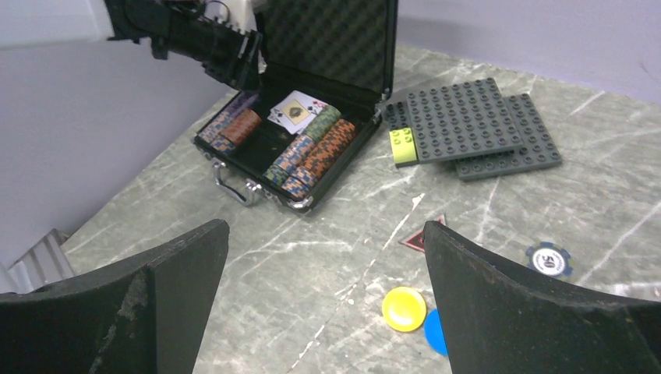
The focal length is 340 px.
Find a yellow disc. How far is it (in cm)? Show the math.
Location: (402, 307)
Edges: (404, 287), (404, 331)
Apparent size = 331 - 287 = 44 px
True size ≈ 4.9 cm
Distance = focal length · true size / apparent size = 340 · 4.9 / 44 = 37.9 cm
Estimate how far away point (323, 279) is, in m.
0.442
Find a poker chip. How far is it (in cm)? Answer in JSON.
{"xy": [549, 259], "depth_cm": 31.8}
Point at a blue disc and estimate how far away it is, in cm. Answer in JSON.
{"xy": [430, 335], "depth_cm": 36.5}
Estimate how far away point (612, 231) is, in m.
0.376
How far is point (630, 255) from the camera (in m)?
0.358
